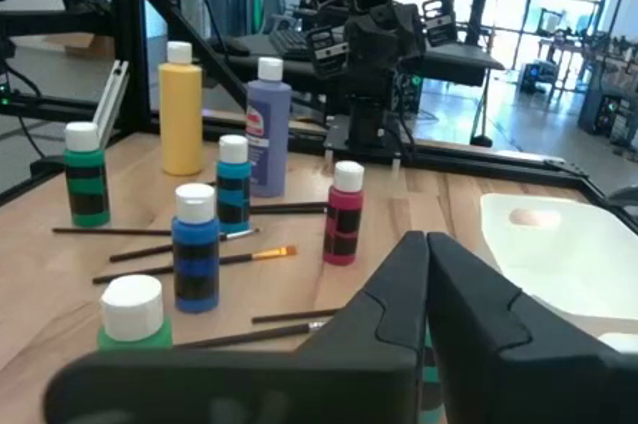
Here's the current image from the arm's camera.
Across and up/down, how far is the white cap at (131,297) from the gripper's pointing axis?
left: 13.9 centimetres, down: 7.4 centimetres

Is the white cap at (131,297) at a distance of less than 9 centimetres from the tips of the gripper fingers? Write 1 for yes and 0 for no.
0

